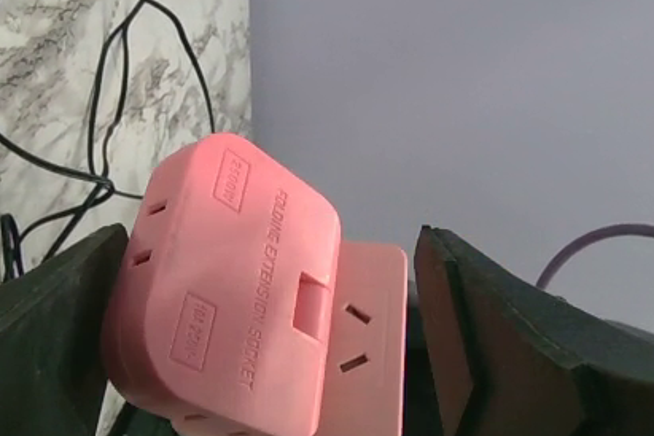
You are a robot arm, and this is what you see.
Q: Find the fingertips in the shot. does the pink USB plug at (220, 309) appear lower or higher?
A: lower
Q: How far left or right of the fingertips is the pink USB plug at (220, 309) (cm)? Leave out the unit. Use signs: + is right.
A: -1.2
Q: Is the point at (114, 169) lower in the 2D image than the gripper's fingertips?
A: no
